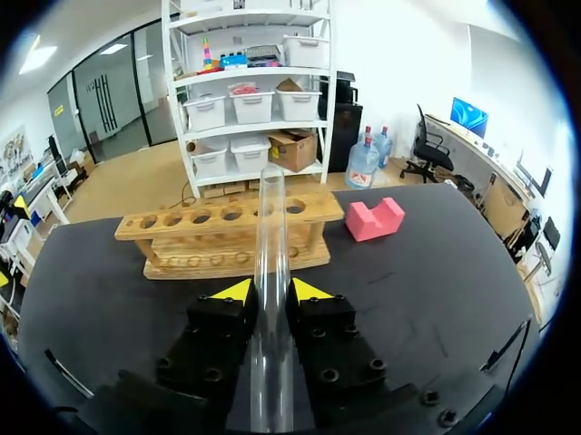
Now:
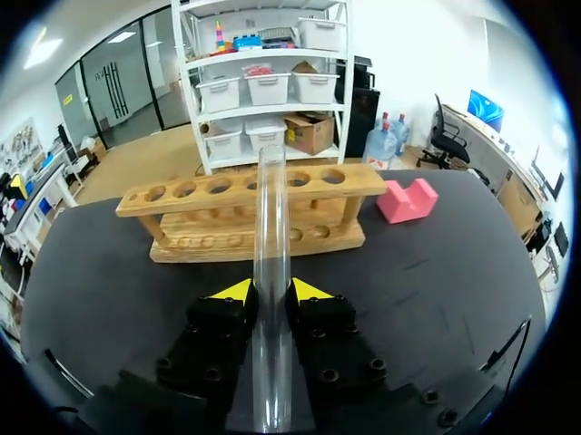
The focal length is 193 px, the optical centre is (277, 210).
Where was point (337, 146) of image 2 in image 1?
[320, 162]
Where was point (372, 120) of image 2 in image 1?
[355, 135]
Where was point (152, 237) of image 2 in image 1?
[145, 257]
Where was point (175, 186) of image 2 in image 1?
[165, 215]
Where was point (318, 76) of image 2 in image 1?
[301, 94]
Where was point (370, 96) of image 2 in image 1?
[353, 111]
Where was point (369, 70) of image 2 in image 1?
[352, 85]
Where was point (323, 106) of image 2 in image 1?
[306, 123]
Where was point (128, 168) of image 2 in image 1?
[116, 183]
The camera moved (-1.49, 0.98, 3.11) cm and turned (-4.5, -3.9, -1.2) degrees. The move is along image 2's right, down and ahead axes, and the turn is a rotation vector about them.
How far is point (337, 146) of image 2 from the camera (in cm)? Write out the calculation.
Same point in image 1: (320, 162)
Lens distortion: too large to triangulate
Estimated depth ≈ 158.5 cm
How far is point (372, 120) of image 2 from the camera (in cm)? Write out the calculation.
Same point in image 1: (355, 135)
Lens distortion: too large to triangulate
Estimated depth ≈ 145.0 cm
